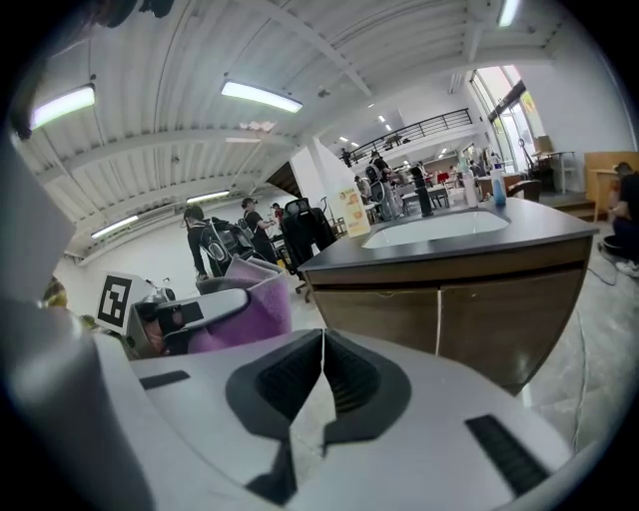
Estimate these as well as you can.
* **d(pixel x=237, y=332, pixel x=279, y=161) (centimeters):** 441
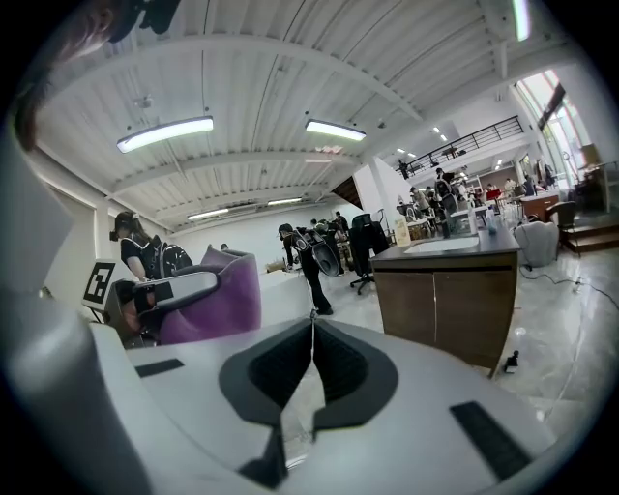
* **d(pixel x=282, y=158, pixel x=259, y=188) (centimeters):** 162
